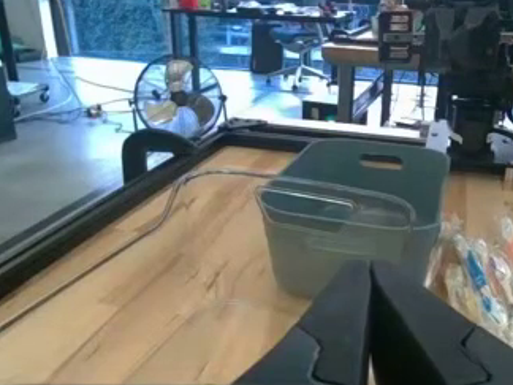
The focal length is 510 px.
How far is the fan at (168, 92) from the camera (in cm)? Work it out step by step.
True size ≈ 62.9 cm
Edges: (137, 84), (223, 107)
Size in pixels = √((223 - 137)² + (107 - 84)²) = 89 px
Depth = focal length · true size / size in pixels = 510 · 62.9 / 89 = 360.4 cm
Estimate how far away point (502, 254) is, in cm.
48.5
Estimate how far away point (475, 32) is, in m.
0.504
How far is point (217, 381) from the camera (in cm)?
33.0
